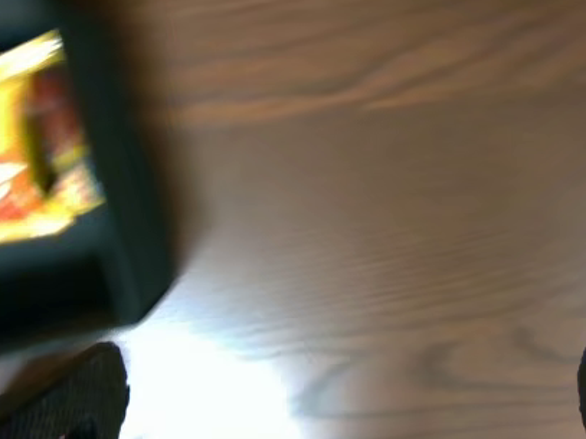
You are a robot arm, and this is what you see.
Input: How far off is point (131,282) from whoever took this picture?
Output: around 0.281 m
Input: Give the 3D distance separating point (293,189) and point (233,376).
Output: around 0.145 m
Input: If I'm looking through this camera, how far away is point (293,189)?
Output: around 0.332 m
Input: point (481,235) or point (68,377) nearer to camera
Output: point (68,377)
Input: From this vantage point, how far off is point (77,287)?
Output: around 0.342 m
